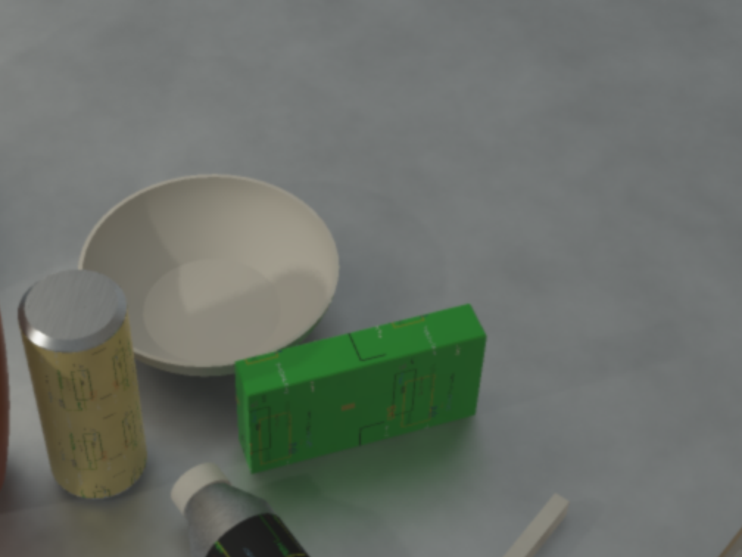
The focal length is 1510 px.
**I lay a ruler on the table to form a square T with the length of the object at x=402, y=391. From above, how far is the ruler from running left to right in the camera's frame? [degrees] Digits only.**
68

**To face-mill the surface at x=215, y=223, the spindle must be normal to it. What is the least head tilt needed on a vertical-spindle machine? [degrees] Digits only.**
44

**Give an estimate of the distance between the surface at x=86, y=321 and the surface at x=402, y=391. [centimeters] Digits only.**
18.6

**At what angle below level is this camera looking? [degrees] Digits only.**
48

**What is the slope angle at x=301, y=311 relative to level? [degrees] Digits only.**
42

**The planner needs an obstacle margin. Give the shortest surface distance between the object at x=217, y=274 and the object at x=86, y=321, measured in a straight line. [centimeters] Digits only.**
2.3

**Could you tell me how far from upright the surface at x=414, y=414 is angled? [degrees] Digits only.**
0

